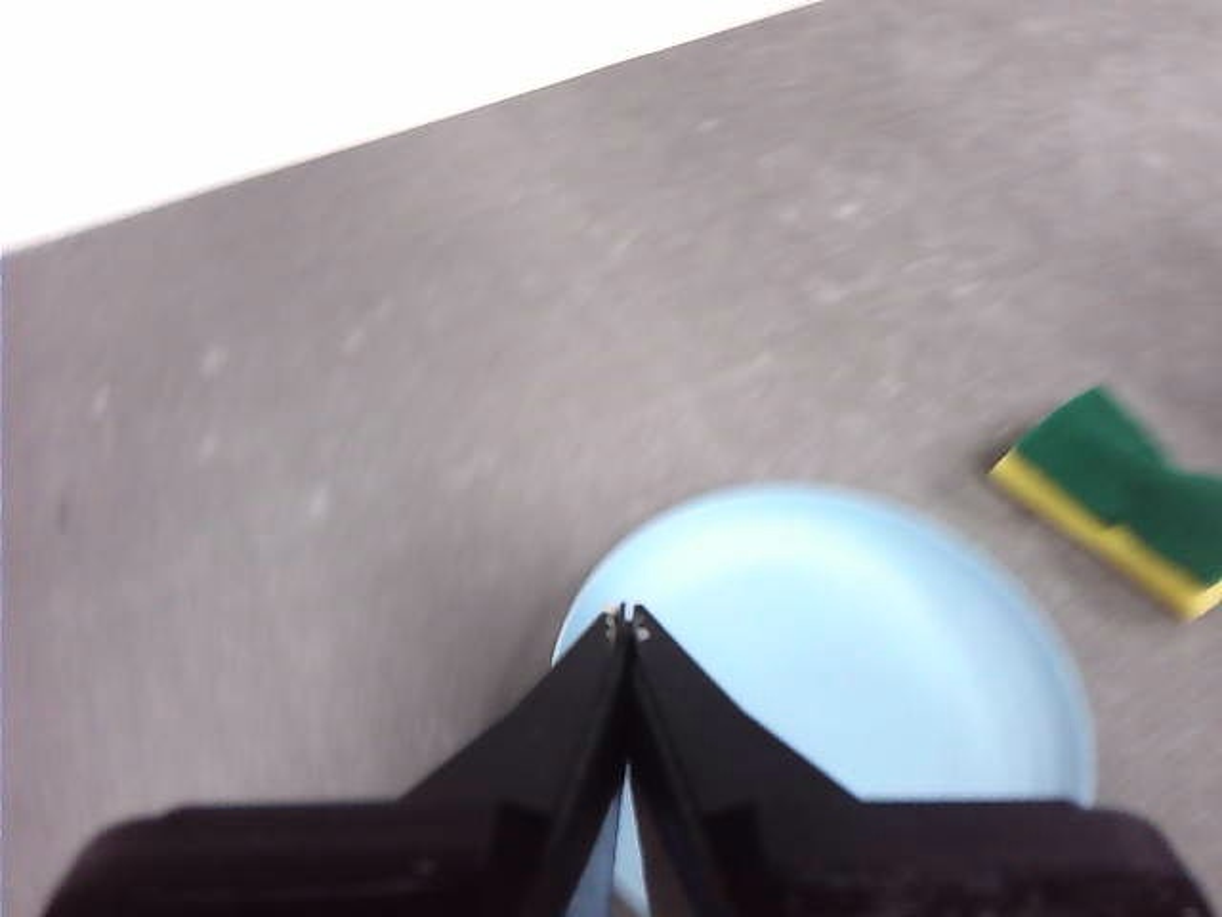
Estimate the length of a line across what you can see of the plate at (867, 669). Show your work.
Actual size ≈ 20.1 cm
Edges: (627, 538), (1094, 748)
Size in pixels = √((1094 - 627)² + (748 - 538)²) = 512 px
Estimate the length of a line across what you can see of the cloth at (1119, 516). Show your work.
Actual size ≈ 5.9 cm
Edges: (1093, 551), (1165, 457)
Size in pixels = √((1165 - 1093)² + (551 - 457)²) = 118 px
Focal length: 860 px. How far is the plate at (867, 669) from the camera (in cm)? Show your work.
Distance = focal length × actual size / size in pixels = 860 × 20.1 / 512 = 33.8 cm
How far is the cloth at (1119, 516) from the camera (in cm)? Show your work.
Distance = focal length × actual size / size in pixels = 860 × 5.9 / 118 = 43.0 cm
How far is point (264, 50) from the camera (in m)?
0.602
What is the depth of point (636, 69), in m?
0.750
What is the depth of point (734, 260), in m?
0.572
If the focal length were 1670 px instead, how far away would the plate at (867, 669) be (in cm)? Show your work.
Distance = focal length × actual size / size in pixels = 1670 × 20.1 / 512 = 65.6 cm
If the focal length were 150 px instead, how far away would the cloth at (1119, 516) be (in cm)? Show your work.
Distance = focal length × actual size / size in pixels = 150 × 5.9 / 118 = 7.5 cm
